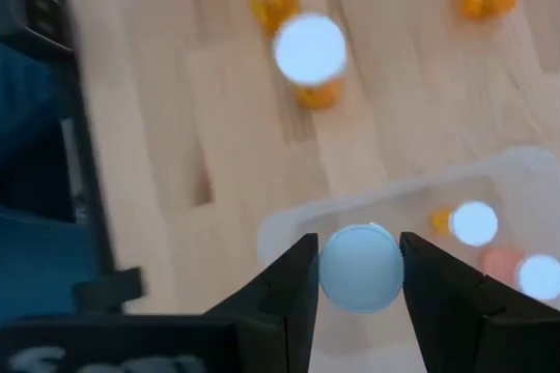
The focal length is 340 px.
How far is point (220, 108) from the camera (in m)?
0.28
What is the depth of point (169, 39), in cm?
28.9
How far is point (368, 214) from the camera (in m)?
0.27
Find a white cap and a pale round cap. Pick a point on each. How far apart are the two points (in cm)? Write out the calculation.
White cap: at (308, 42), depth ~ 21.5 cm
Pale round cap: at (361, 262), depth ~ 10.0 cm
Difference in the image plane ~ 11.7 cm
Depth difference = 21.5 - 10.0 = 11.5 cm
Total distance = sqrt(difference in the image plane**2 + depth difference**2) = sqrt(11.7**2 + 11.5**2) = 16.4 cm
